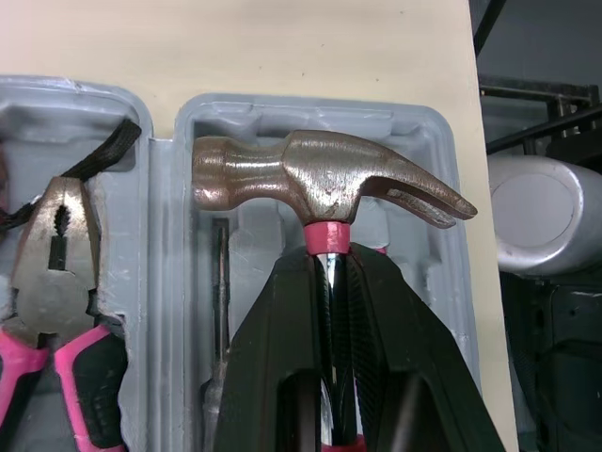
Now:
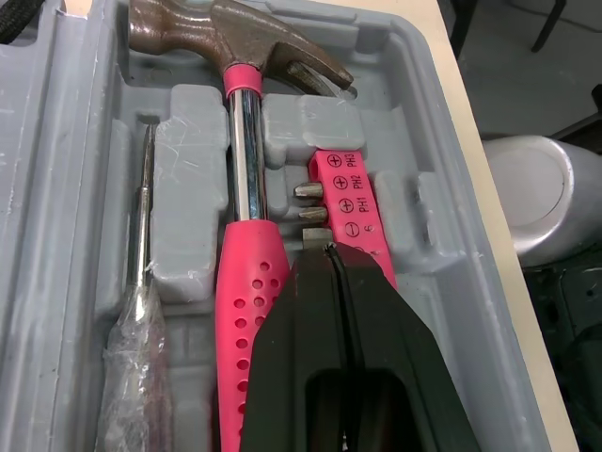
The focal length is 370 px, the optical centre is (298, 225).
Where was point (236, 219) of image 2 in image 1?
hidden
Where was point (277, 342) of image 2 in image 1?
on the gripper
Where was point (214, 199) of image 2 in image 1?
hidden
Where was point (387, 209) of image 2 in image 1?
hidden
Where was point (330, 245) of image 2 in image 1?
hidden
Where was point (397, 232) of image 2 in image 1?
hidden
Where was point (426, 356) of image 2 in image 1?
on the gripper
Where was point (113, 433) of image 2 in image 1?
out of view
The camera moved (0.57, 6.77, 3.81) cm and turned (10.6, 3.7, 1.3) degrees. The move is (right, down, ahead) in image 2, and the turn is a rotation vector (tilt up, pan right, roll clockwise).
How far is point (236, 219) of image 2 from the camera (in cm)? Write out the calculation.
Same point in image 1: hidden, so can't triangulate
Estimated depth ~ 9.8 cm
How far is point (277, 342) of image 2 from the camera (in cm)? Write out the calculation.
Same point in image 1: it moves with the camera, so can't triangulate
Estimated depth ~ 6.5 cm
